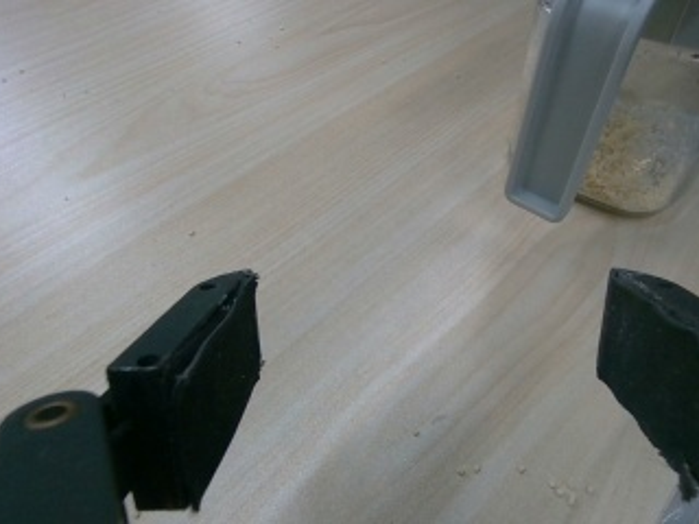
**Of the spot at [315, 236] and the spot at [359, 418], which is a longer way from the camera?**
the spot at [315, 236]

**Which would the camera see as farther away: the spot at [55, 64] or the spot at [84, 343]?**
the spot at [55, 64]

**Which is closer to the camera if you compare the spot at [9, 335] and the spot at [197, 477]?**
the spot at [197, 477]

**Distance from camera to the spot at [239, 245]: does it exceed 30 centimetres? Reply YES or NO.**
NO

**Any idea how far the spot at [359, 418] is from the spot at [315, 236]?**
7.4 centimetres

**Measure how far the spot at [197, 477] and the spot at [55, 64] are from each other.**
29.4 centimetres

